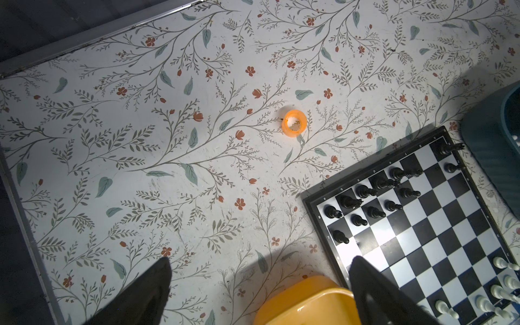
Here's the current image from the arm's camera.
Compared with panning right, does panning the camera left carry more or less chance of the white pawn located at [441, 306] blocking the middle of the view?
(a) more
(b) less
b
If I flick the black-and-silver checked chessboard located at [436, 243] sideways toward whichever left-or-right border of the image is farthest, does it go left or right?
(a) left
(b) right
a
